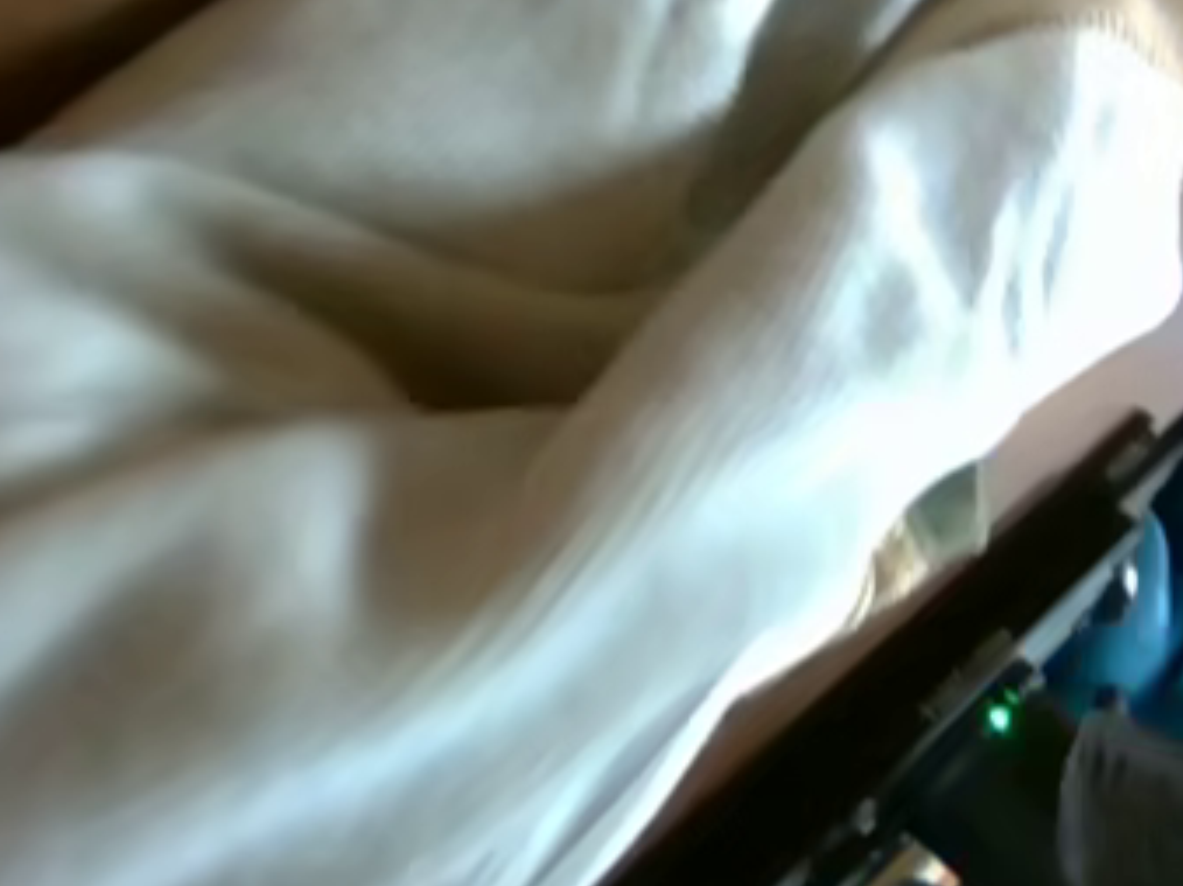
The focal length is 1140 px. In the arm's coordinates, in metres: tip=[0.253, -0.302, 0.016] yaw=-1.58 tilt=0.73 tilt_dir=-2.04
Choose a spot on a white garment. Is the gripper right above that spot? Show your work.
White garment: pixel (127, 541)
Where the gripper would land: (511, 765)
Offset right in the picture ≈ -0.020 m
Offset up in the picture ≈ 0.037 m
Picture right, in the arm's axes = (cos(yaw), sin(yaw)) = (cos(-1.58), sin(-1.58)) = (-0.009, -1.000)
Picture up, in the arm's axes = (-sin(yaw), cos(yaw)) = (1.000, -0.009)
Move = offset right × picture right + offset up × picture up = -0.020 × (-0.009, -1.000) + 0.037 × (1.000, -0.009) = (0.037, 0.020) m
Target = tip + move = (0.253, -0.302) + (0.037, 0.020) = (0.290, -0.282) m
Length of the move = √(0.037² + 0.020²) = 0.042 m
Lined up (within 0.02 m)? 0.042 ≥ 0.02, so no
